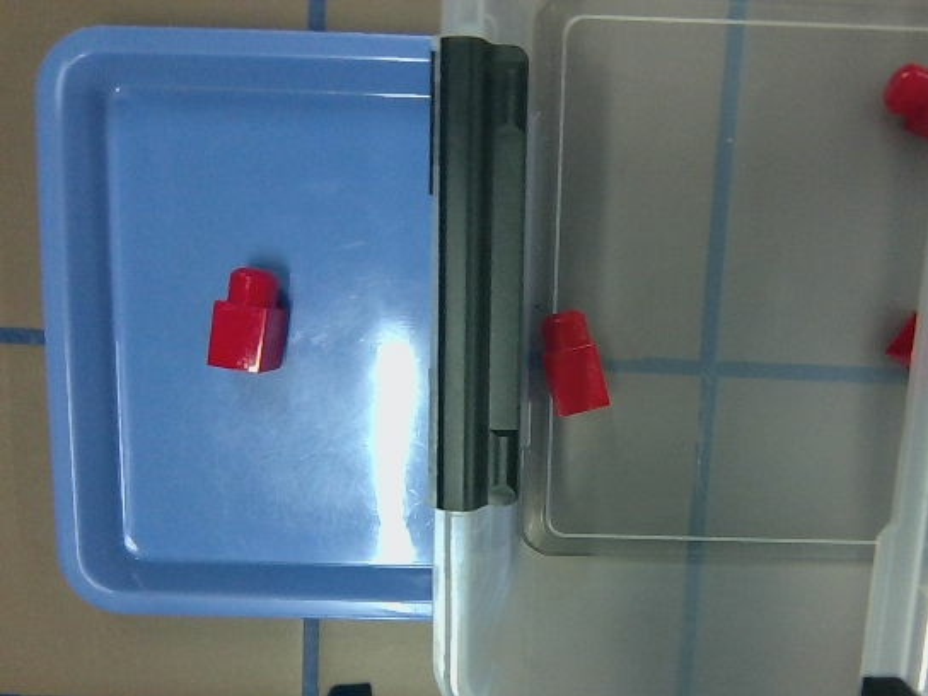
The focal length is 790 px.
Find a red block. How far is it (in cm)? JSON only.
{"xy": [248, 333], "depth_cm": 43.9}
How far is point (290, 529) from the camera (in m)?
0.486
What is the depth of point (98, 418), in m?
0.463
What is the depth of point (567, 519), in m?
0.484
